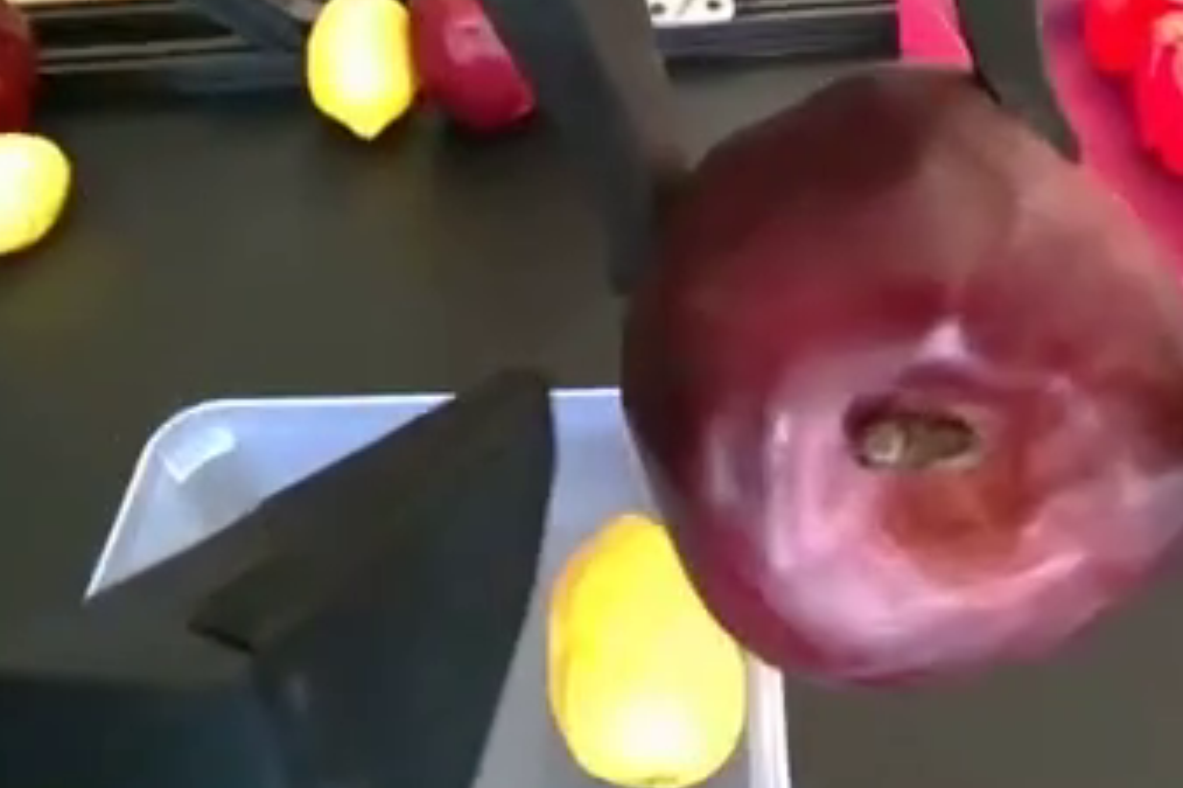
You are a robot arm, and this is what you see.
A gripper closing on the dark red apple located at (922, 376) needs an opening of about 0.06 meters.
The dark red apple located at (922, 376) appears at a camera distance of 0.10 meters.
The dark red apple located at (922, 376) and the yellow lemon located at (362, 33) are 0.50 meters apart.
